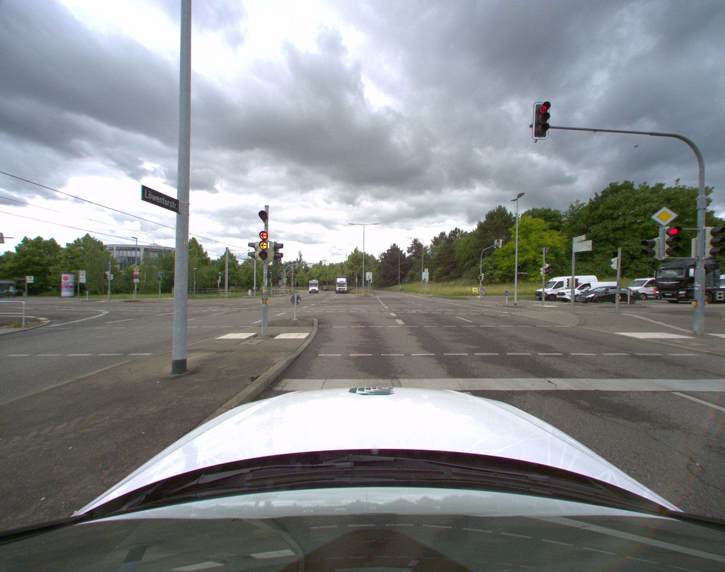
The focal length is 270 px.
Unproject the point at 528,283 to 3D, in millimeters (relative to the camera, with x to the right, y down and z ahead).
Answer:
(26491, -151, 44570)

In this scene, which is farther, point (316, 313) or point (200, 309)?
point (200, 309)

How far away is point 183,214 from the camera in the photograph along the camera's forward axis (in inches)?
171

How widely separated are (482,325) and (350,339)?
5353 millimetres

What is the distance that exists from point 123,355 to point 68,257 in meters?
69.9

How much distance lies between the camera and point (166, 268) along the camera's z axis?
5801 cm

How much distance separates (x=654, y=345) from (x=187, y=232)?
10.5 metres

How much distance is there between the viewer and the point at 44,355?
6197 millimetres

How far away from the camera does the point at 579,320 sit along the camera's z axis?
1119 centimetres

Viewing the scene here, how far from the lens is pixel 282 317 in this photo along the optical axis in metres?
13.0

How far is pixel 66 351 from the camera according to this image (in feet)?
21.8

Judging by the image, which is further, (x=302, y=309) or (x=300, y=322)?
(x=302, y=309)

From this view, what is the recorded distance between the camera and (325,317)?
13.0 m

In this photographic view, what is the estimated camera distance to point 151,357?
17.6 feet

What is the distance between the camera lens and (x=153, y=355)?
18.8 feet

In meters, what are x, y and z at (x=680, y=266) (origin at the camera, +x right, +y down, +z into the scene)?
(25.04, -1.39, 21.72)

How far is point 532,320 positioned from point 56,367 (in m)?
14.4

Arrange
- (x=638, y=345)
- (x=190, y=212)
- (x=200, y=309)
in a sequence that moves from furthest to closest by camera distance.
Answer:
(x=200, y=309) > (x=638, y=345) > (x=190, y=212)

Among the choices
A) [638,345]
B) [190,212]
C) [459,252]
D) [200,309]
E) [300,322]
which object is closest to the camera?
[190,212]

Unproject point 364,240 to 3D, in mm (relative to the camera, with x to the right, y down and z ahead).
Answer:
(-515, -6936, 43051)

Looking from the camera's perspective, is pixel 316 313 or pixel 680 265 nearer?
pixel 316 313

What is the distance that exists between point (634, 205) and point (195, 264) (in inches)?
3000

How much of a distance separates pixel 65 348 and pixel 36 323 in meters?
9.22
